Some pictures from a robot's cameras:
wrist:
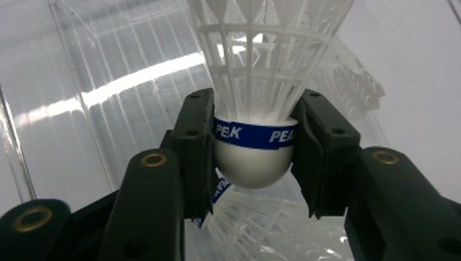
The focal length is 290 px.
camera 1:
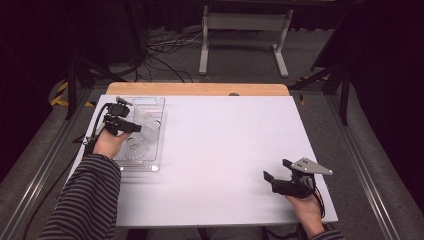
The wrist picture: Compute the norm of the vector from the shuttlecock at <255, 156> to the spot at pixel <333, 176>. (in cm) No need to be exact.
2 centimetres

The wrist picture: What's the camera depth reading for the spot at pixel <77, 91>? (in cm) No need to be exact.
16 centimetres

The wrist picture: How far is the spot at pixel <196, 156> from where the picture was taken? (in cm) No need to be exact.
8 centimetres

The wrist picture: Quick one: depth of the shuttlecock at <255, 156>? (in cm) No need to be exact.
9 centimetres

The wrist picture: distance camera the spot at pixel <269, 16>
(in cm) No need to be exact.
7 centimetres

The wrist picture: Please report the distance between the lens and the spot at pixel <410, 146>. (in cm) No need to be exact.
17 centimetres

